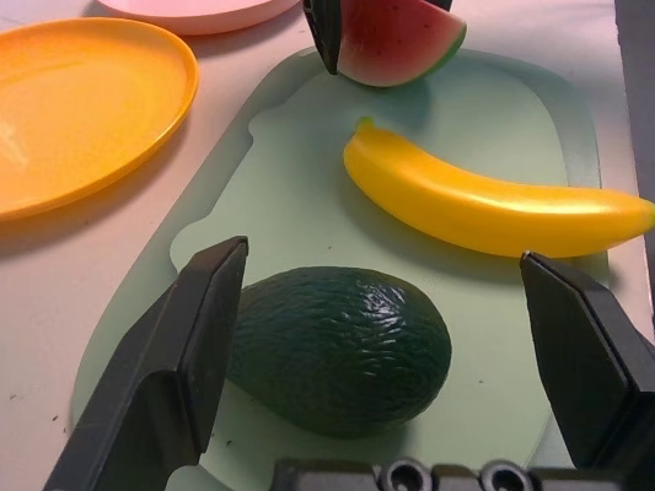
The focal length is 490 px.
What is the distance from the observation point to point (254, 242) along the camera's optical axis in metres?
0.249

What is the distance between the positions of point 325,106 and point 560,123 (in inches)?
5.80

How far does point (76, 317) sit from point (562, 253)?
0.225 m

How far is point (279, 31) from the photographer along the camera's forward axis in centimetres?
37.8

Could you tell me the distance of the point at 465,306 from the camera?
215 millimetres

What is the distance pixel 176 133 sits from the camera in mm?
309

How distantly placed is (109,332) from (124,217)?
70mm

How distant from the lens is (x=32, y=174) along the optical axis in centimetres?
28.5

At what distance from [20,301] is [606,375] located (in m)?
0.249

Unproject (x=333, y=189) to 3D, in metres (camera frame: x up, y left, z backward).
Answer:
(0.031, -0.003, -0.268)

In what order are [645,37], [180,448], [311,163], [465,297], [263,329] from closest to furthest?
[180,448]
[263,329]
[465,297]
[311,163]
[645,37]

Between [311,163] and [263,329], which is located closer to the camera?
[263,329]

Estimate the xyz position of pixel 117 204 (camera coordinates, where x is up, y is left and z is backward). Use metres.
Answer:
(0.023, 0.117, -0.273)

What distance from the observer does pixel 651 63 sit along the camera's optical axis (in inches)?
58.43

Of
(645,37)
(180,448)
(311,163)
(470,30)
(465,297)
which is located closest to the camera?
(180,448)

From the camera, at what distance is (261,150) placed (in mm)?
293

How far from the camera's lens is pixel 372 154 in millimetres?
249

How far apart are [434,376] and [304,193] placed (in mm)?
145

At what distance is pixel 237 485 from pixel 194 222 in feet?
0.443

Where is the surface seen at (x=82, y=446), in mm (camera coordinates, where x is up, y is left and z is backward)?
(-28, 34, -68)

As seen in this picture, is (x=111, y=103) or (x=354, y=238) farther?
(x=111, y=103)

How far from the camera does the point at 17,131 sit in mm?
311
